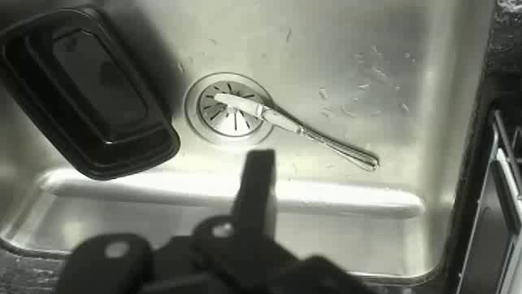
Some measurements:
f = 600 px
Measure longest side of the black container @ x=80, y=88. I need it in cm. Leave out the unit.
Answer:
21.6
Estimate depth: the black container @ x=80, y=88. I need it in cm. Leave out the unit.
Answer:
73.5
